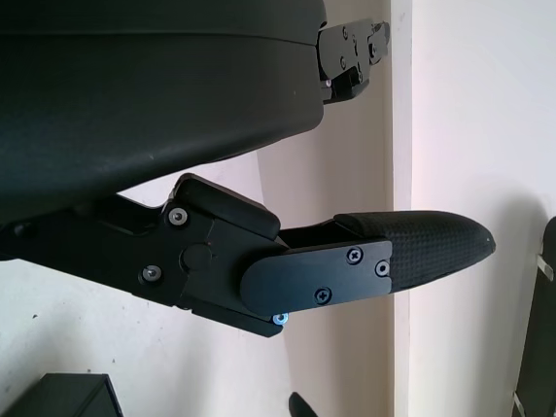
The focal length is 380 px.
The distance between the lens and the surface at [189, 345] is 31 centimetres.
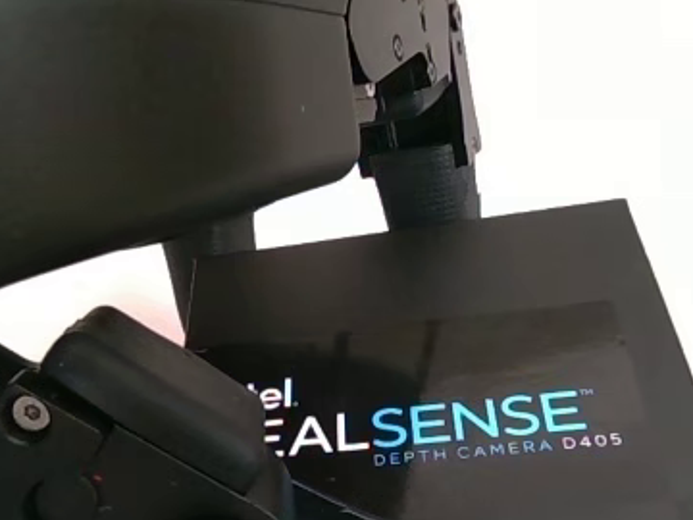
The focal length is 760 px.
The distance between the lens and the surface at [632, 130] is 31 centimetres.
